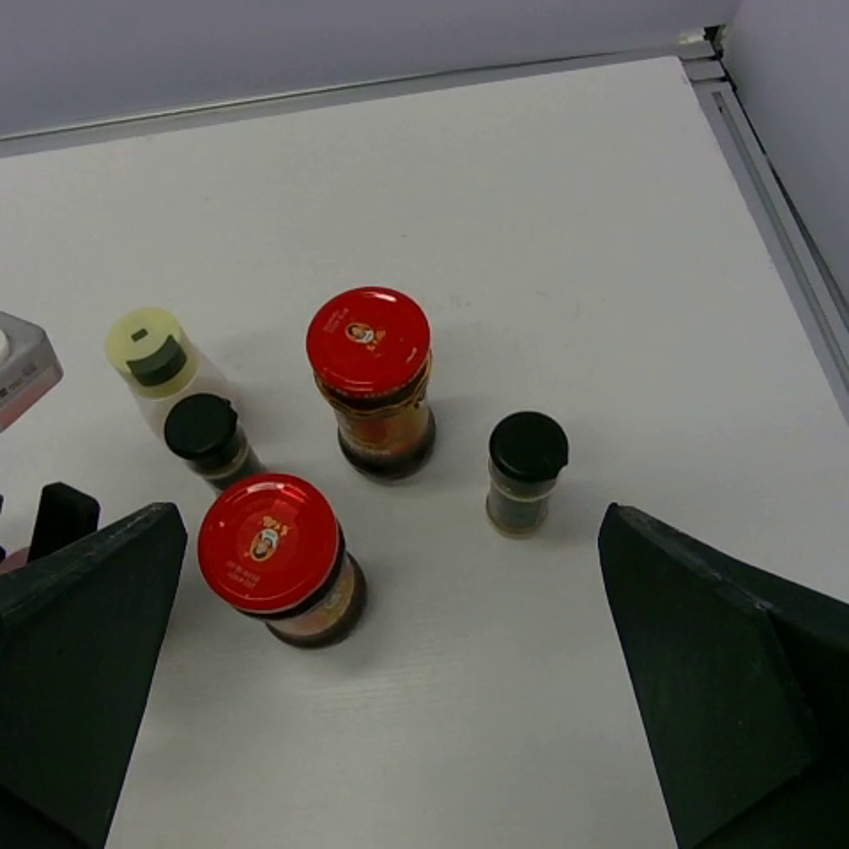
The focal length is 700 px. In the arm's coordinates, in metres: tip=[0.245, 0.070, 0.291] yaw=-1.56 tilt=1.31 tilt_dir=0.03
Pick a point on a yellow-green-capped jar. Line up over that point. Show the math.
Yellow-green-capped jar: at (154, 351)
Going straight down, the gripper lands at: (433, 672)
Offset right in the picture ≈ -0.154 m
Offset up in the picture ≈ 0.168 m
Picture right, in the arm's axes = (cos(yaw), sin(yaw)) = (cos(-1.56), sin(-1.56)) = (0.011, -1.000)
Picture up, in the arm's axes = (-sin(yaw), cos(yaw)) = (1.000, 0.011)
Move = offset right · picture right + offset up · picture up = -0.154 · (0.011, -1.000) + 0.168 · (1.000, 0.011) = (0.166, 0.156) m
New position = tip + move = (0.245, 0.070) + (0.166, 0.156) = (0.411, 0.226) m
Length of the move = √(0.166² + 0.156²) = 0.228 m
Lined up before moving (within 0.02 m)? 0.228 ≥ 0.02, so no
